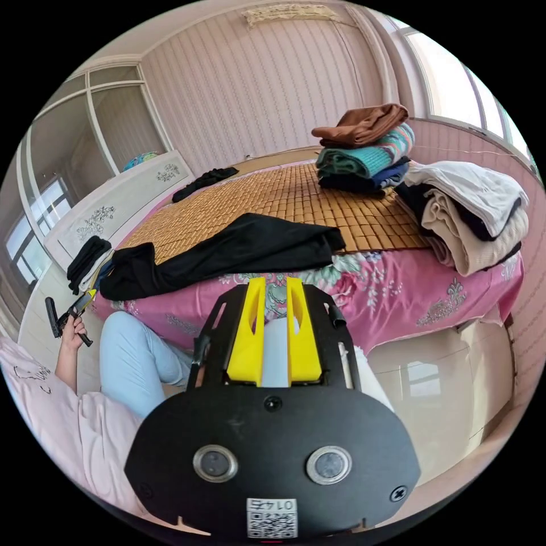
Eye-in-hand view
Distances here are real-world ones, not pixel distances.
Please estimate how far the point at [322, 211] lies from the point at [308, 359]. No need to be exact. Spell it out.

fifteen inches

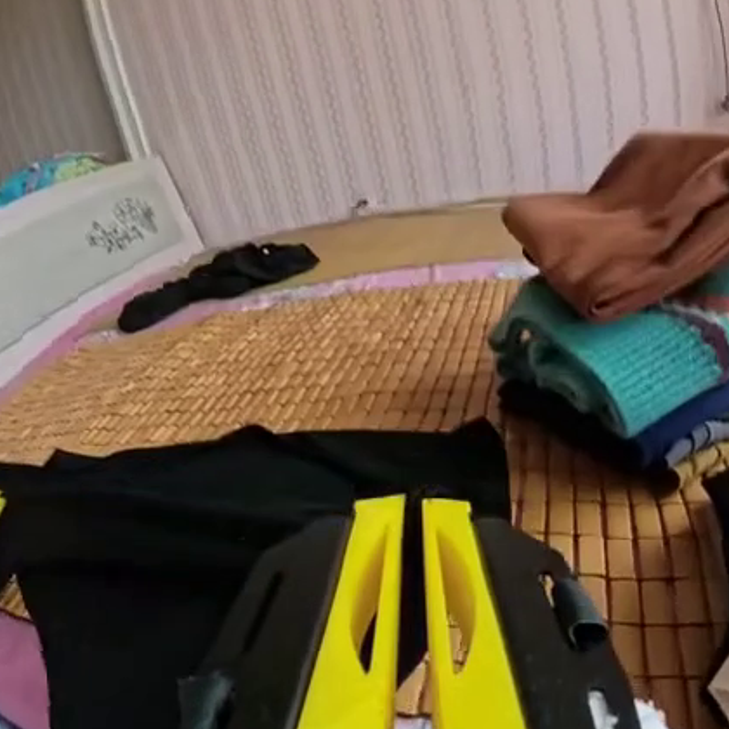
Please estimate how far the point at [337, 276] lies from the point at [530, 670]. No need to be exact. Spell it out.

forty-six inches

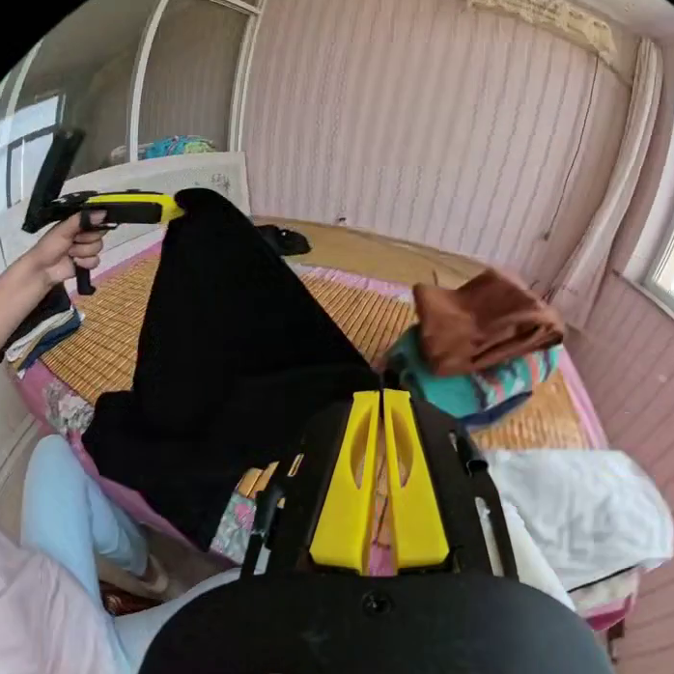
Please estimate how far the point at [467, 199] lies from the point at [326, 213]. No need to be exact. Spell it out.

thirty-seven inches

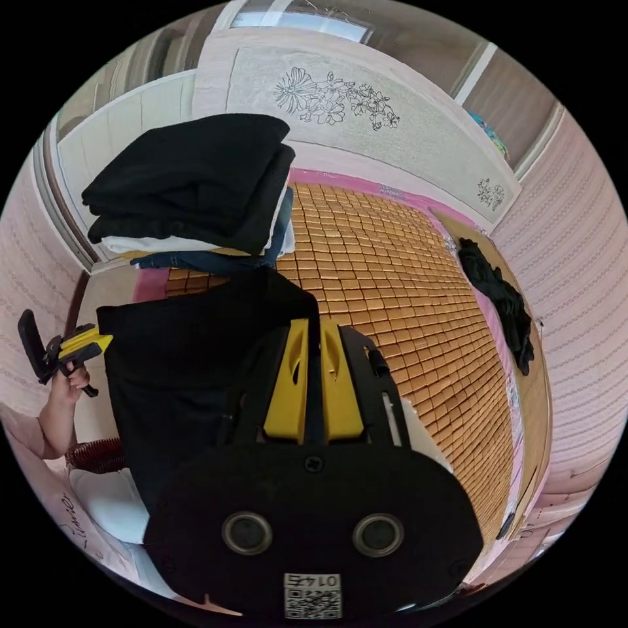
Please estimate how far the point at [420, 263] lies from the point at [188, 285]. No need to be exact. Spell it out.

twenty-one inches

